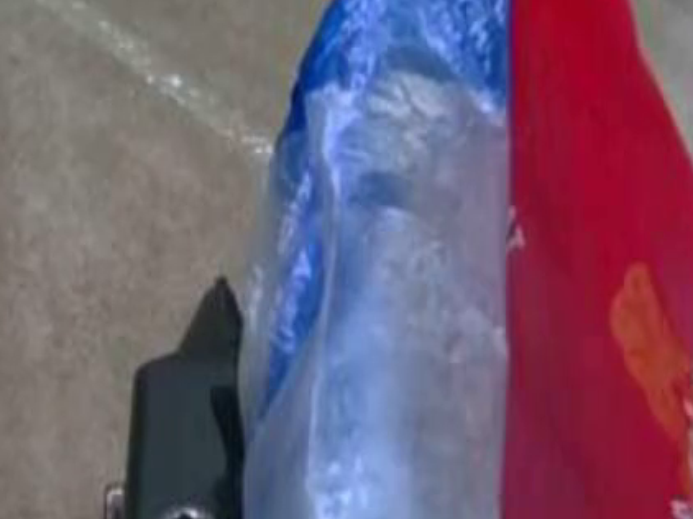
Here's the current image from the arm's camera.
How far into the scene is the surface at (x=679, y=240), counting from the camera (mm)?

109 millimetres

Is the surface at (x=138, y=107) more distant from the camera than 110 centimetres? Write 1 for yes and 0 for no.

0

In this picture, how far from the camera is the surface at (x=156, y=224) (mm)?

639 millimetres

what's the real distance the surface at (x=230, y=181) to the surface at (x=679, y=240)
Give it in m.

0.622 metres

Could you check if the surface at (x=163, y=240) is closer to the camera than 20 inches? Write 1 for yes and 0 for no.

0

